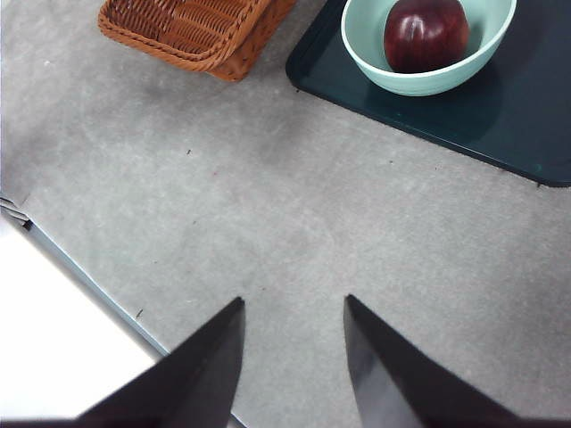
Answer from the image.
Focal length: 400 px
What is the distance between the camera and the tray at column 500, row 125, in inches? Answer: 11.8 inches
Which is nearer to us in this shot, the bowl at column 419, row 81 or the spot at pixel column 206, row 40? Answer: the bowl at column 419, row 81
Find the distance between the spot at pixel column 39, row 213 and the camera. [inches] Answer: 17.2 inches
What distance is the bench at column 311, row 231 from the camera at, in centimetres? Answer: 32.3 centimetres
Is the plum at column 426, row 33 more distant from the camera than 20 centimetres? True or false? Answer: true
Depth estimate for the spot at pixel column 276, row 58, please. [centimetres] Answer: 40.2 centimetres
